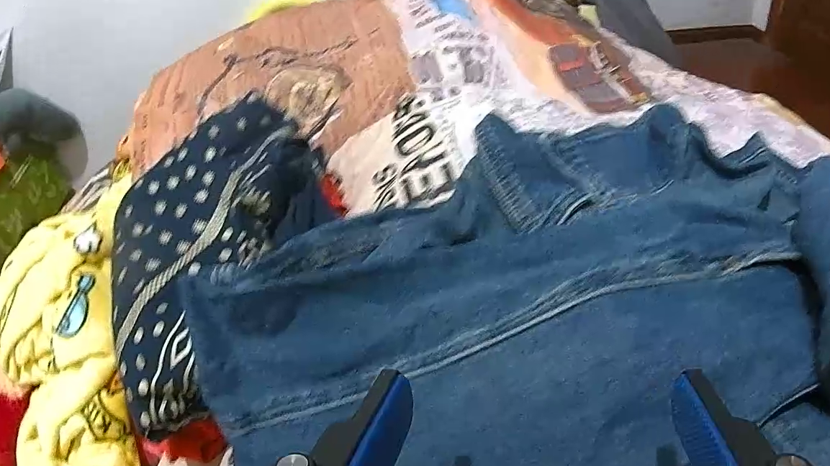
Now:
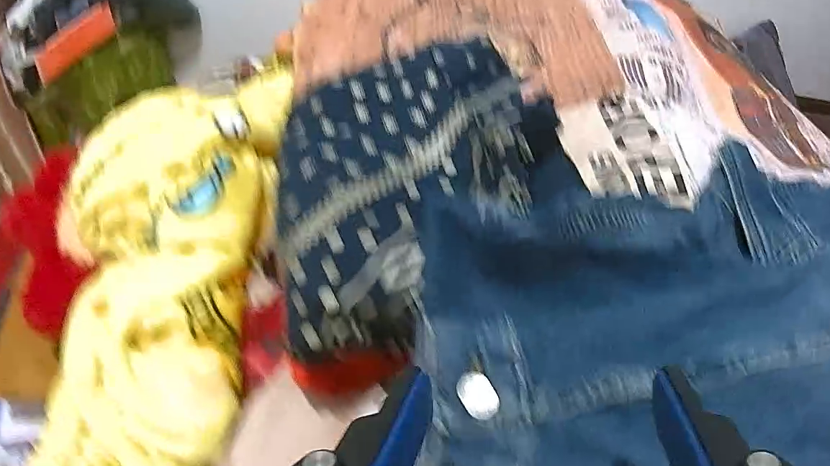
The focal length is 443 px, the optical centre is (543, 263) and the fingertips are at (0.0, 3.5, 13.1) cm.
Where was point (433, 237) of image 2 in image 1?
[189, 312]
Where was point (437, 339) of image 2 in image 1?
[214, 400]
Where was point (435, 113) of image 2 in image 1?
[215, 186]
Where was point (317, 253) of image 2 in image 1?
[131, 349]
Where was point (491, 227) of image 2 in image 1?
[217, 290]
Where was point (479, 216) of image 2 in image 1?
[210, 283]
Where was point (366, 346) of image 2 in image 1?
[184, 416]
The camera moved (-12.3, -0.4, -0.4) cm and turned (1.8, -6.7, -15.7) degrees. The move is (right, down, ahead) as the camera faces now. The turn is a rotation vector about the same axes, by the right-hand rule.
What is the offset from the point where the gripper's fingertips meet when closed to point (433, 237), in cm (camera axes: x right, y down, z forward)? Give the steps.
Match in image 1: (189, 312)
Lens distortion: too large to triangulate
Depth by eye ≈ 21.8 cm
Right of the camera = (x - centre x) × depth / focal length = (433 - 543) × 21.8 / 443 = -5.4 cm
Down from the camera = (y - centre y) × depth / focal length = (237 - 263) × 21.8 / 443 = -1.3 cm
From the fingertips = (right, down, depth) - fingertips = (-5.4, -1.3, 21.8) - (0.0, 3.5, 13.1) = (-5.4, -4.8, 8.7) cm
Between the fingers? no
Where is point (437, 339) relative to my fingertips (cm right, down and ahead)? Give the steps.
Match in image 1: (214, 400)
Lens distortion: too large to triangulate
Depth by eye ≈ 21.3 cm
Right of the camera = (x - centre x) × depth / focal length = (437 - 543) × 21.3 / 443 = -5.1 cm
Down from the camera = (y - centre y) × depth / focal length = (339 - 263) × 21.3 / 443 = 3.7 cm
From the fingertips = (right, down, depth) - fingertips = (-5.1, 3.7, 21.3) - (0.0, 3.5, 13.1) = (-5.1, 0.2, 8.2) cm
Between the fingers? no
